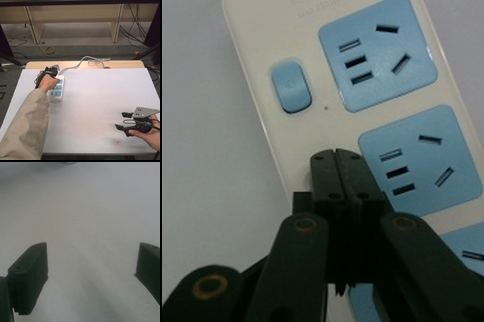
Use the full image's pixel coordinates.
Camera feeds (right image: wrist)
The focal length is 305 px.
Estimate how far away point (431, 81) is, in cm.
10.5
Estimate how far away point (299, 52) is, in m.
0.112
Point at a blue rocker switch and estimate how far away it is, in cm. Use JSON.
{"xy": [291, 89], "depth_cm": 11.1}
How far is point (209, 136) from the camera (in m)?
0.148
